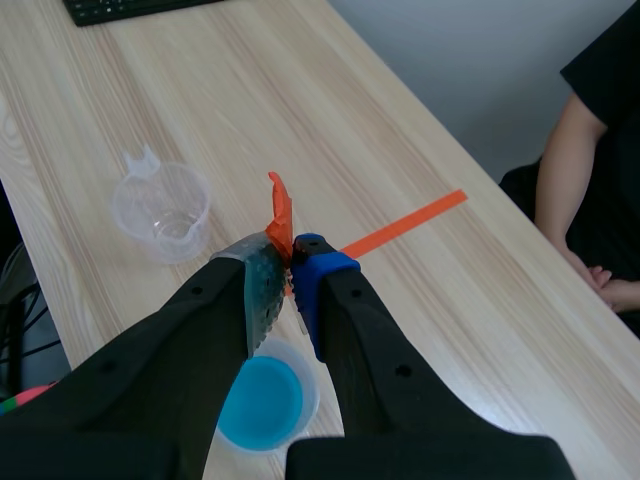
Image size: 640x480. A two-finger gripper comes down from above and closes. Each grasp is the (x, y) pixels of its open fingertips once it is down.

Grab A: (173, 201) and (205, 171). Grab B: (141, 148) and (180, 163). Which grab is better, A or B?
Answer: A

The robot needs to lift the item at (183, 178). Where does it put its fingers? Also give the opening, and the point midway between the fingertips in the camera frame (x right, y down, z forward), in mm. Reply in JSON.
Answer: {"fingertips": [[152, 270], [178, 234]], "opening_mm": 46, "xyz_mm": [-163, 14, 396]}

